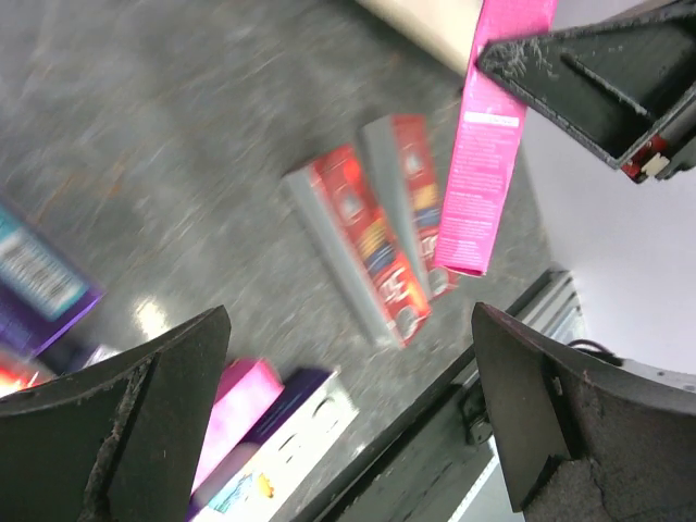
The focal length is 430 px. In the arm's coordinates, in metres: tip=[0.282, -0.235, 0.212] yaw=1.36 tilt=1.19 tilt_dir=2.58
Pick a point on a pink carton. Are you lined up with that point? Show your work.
Pink carton: at (492, 120)
Going straight down, the gripper lands at: (164, 328)
Offset right in the image ≈ 0.087 m
Offset up in the image ≈ 0.103 m
Image right, in the arm's axes = (cos(yaw), sin(yaw)) = (cos(1.36), sin(1.36)) = (0.209, 0.978)
Image up, in the arm's axes = (-sin(yaw), cos(yaw)) = (-0.978, 0.209)
Move = offset right · image right + offset up · image up = 0.087 · (0.209, 0.978) + 0.103 · (-0.978, 0.209) = (-0.083, 0.107) m
Goal = tip + move = (0.282, -0.235) + (-0.083, 0.107) = (0.199, -0.128) m
Length of the move = √((-0.083)² + 0.107²) = 0.135 m
Lined up (within 0.02 m)? 0.135 ≥ 0.02, so no
